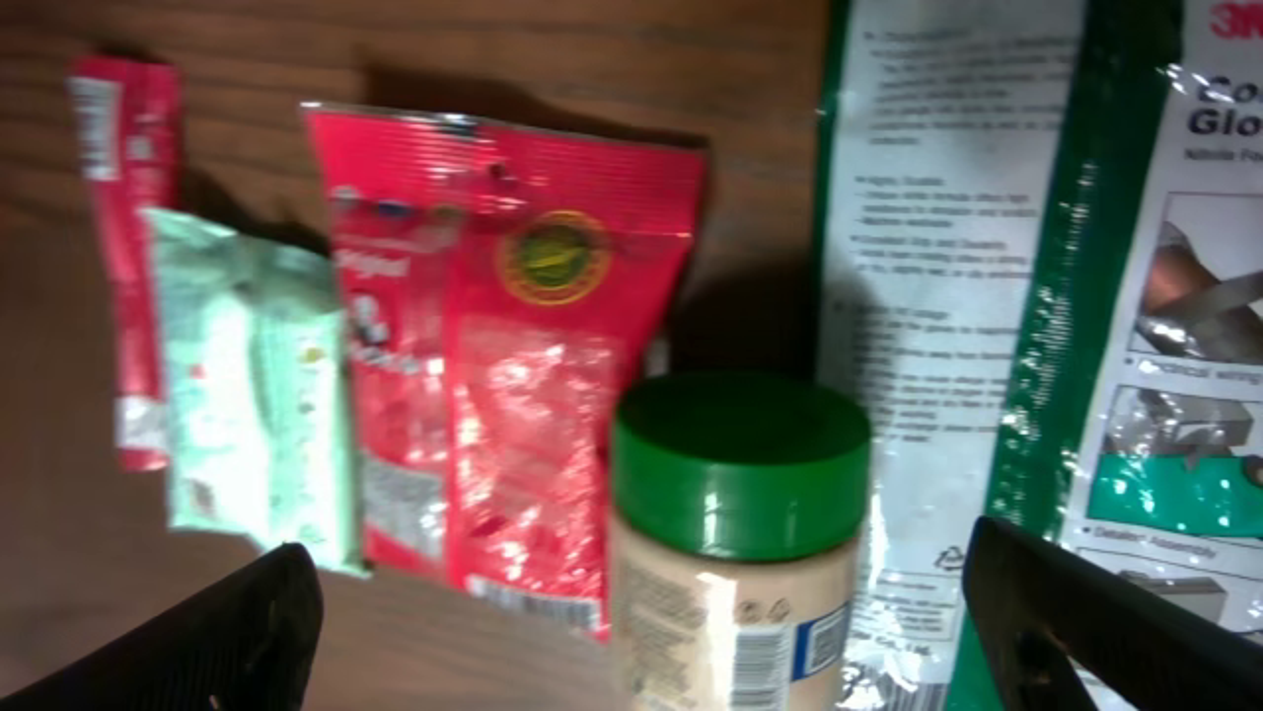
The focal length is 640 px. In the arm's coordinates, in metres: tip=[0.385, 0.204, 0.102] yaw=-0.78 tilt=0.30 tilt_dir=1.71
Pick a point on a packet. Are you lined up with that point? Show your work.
Packet: pixel (125, 91)
Where the gripper would land: (681, 457)
Offset right in the picture ≈ -0.196 m
Offset up in the picture ≈ 0.089 m
Picture right, in the arm's axes = (cos(yaw), sin(yaw)) = (cos(-0.78), sin(-0.78)) = (0.711, -0.703)
Picture up, in the arm's axes = (-sin(yaw), cos(yaw)) = (0.703, 0.711)
Move = offset right × picture right + offset up × picture up = -0.196 × (0.711, -0.703) + 0.089 × (0.703, 0.711) = (-0.077, 0.201) m
Target = tip + move = (0.385, 0.204) + (-0.077, 0.201) = (0.308, 0.405) m
Length of the move = √((-0.077)² + 0.201²) = 0.215 m
Lined up (within 0.02 m)? 0.215 ≥ 0.02, so no
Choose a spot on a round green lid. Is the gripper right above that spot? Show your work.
Round green lid: pixel (739, 443)
Where the gripper would land: (681, 457)
Offset right in the picture ≈ 0.013 m
Offset up in the picture ≈ 0.001 m
Picture right, in the arm's axes = (cos(yaw), sin(yaw)) = (cos(-0.78), sin(-0.78)) = (0.711, -0.703)
Picture up, in the arm's axes = (-sin(yaw), cos(yaw)) = (0.703, 0.711)
Move = offset right × picture right + offset up × picture up = 0.013 × (0.711, -0.703) + 0.001 × (0.703, 0.711) = (0.010, -0.008) m
Target = tip + move = (0.385, 0.204) + (0.010, -0.008) = (0.395, 0.196) m
Length of the move = √(0.010² + (-0.008)²) = 0.013 m
Lined up (within 0.02 m)? 0.013 < 0.02, so yes
